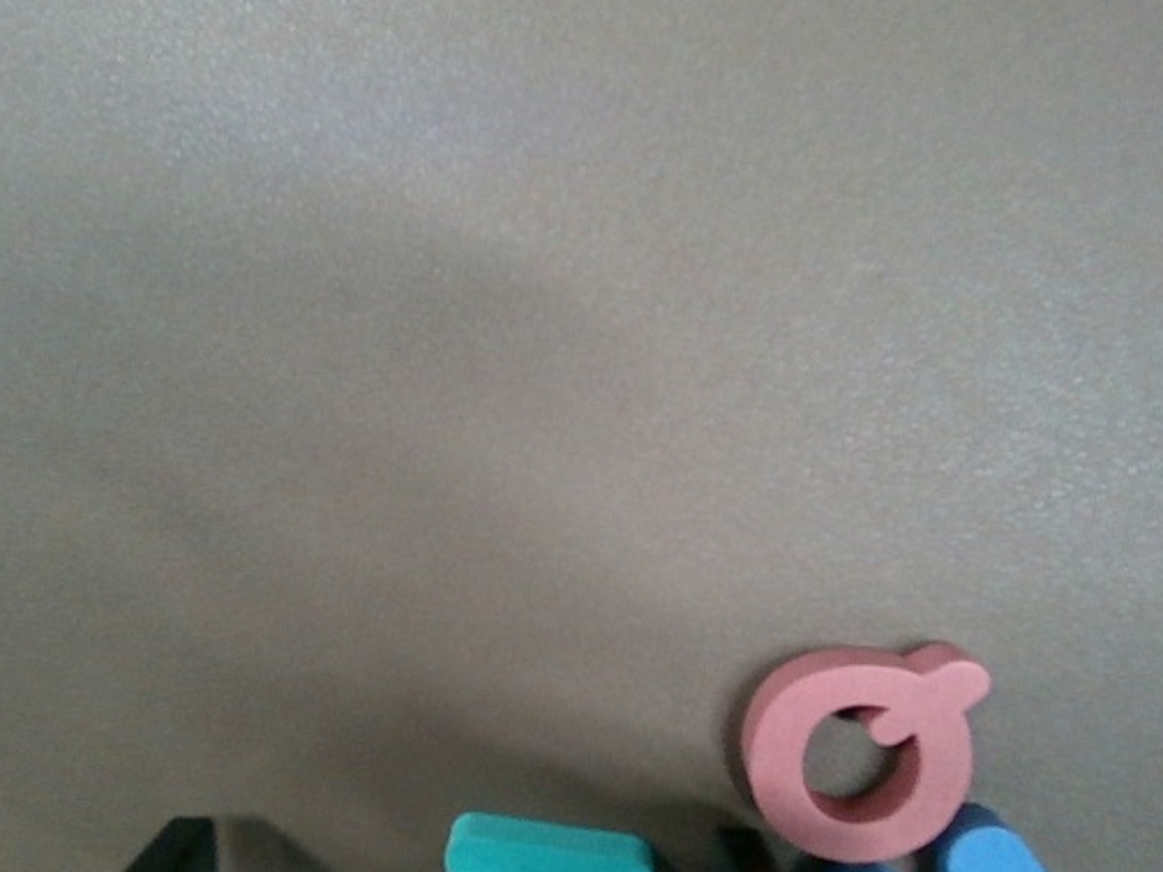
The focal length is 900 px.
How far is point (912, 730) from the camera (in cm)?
13.1
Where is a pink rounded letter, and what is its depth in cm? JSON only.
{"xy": [912, 700], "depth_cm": 13.0}
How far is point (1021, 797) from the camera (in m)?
0.139
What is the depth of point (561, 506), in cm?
13.8
